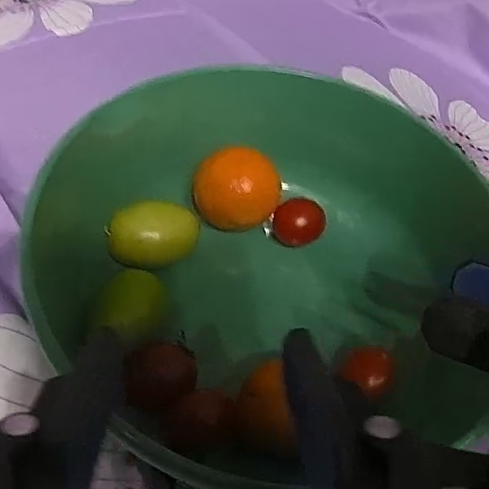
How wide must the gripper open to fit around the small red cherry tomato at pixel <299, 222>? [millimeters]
I'd estimate 28 millimeters.
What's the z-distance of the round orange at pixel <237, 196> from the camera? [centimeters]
I'd say 22.9 centimeters.
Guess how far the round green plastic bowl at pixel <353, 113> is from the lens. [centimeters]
Approximately 23.0 centimeters.
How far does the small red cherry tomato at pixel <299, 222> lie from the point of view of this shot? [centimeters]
Around 23.5 centimeters.
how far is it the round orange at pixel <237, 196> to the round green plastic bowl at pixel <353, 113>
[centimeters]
My estimate is 7.9 centimeters.
